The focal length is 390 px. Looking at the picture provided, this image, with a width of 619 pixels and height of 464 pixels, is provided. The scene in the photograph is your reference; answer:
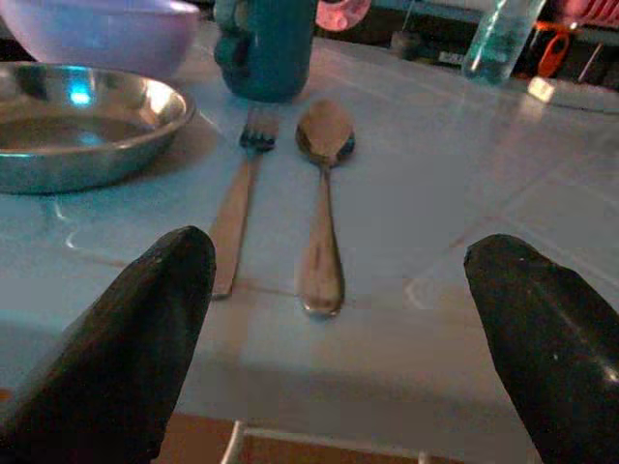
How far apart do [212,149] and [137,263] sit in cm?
16.9

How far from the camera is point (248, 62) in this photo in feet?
1.010

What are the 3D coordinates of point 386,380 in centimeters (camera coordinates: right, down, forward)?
(2.3, 4.6, 11.7)

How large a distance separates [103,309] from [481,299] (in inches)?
3.14

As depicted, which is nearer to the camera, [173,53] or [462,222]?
[462,222]

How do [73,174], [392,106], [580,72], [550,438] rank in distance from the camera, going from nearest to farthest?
[550,438]
[73,174]
[392,106]
[580,72]

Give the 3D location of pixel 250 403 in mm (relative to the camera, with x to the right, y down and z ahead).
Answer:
(-19, 54, 119)

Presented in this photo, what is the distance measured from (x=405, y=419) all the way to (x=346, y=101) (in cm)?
31.3

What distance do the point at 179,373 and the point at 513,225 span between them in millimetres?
195

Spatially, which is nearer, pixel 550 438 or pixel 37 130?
pixel 550 438

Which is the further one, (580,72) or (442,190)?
(580,72)

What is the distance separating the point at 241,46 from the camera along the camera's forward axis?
29.7 cm

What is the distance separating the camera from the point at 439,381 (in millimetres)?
119

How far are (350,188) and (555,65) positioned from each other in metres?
0.595

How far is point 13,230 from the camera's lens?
0.490 feet

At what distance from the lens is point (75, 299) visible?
124 millimetres

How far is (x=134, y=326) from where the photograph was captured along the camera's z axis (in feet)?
0.202

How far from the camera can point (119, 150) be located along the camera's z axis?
6.67 inches

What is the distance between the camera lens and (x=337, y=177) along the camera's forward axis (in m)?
0.225

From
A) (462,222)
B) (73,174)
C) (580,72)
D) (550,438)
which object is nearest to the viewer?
(550,438)

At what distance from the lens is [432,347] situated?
13.1 cm

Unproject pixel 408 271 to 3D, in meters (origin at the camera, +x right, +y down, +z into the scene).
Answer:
(0.041, 0.018, 0.164)

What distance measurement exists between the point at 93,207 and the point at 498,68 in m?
0.569
